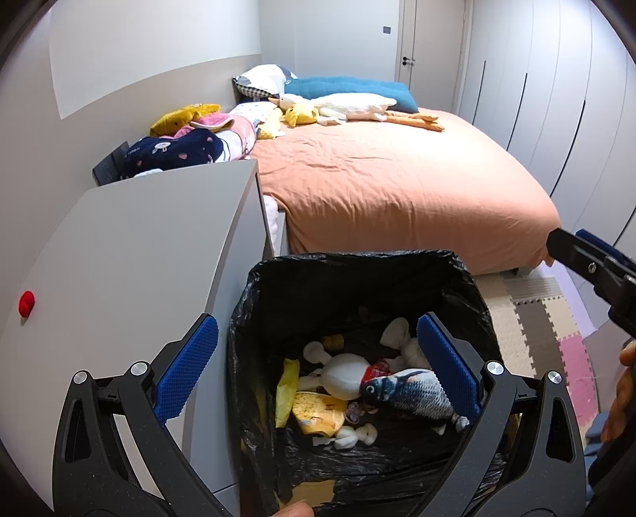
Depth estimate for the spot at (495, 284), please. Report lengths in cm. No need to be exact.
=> 109 centimeters.
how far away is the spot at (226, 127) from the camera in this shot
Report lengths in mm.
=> I'd estimate 800 millimeters.
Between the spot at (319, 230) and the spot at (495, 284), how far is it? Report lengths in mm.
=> It's about 1014 millimeters.
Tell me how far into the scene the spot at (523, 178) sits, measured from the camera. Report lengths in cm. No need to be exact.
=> Around 100 centimeters.
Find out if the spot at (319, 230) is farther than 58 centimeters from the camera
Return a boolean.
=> True
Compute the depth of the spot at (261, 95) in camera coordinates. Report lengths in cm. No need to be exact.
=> 150 centimeters.
